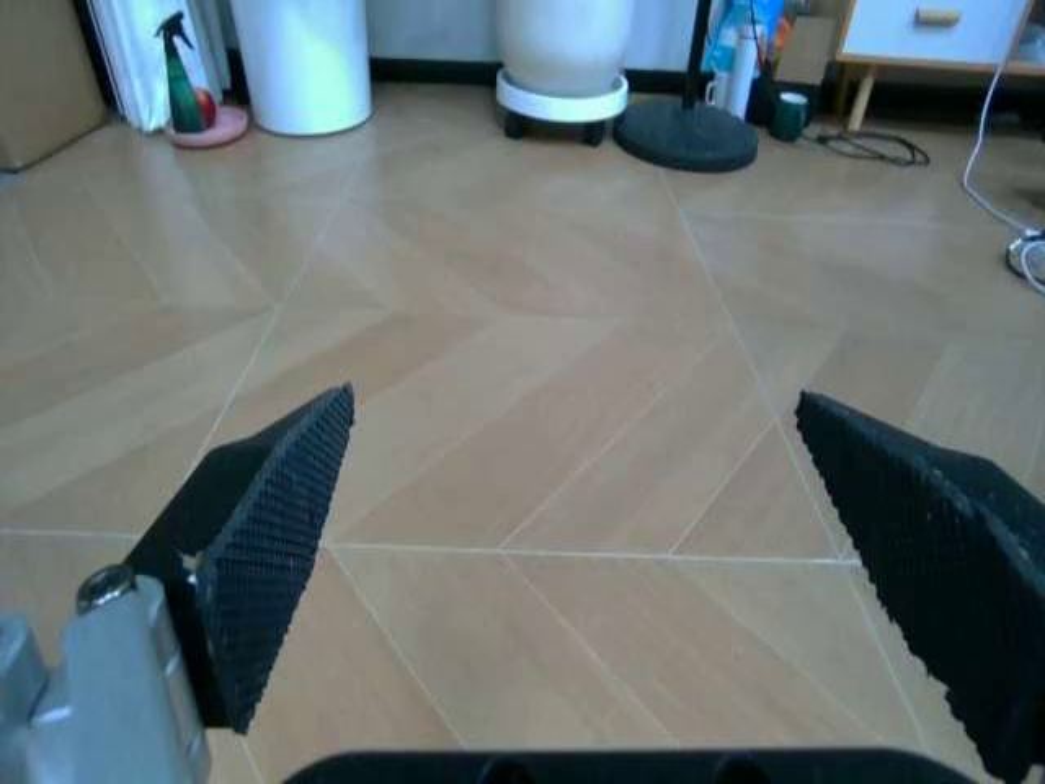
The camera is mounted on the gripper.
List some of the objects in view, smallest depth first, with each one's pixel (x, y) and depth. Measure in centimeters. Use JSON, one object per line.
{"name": "green spray bottle", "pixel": [186, 115], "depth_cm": 139.2}
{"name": "white cylindrical bin", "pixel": [306, 67], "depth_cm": 141.9}
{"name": "white wheeled plant stand", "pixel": [521, 105], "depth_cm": 146.7}
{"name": "pink round tray", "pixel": [231, 123], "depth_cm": 147.3}
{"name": "black round stand base", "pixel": [658, 131], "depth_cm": 148.2}
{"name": "dark green mug", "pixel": [791, 116], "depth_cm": 157.1}
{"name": "cardboard box", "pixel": [810, 48], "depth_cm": 158.3}
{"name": "black cable", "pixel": [841, 142], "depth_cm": 161.3}
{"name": "white bottle", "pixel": [745, 61], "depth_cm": 162.8}

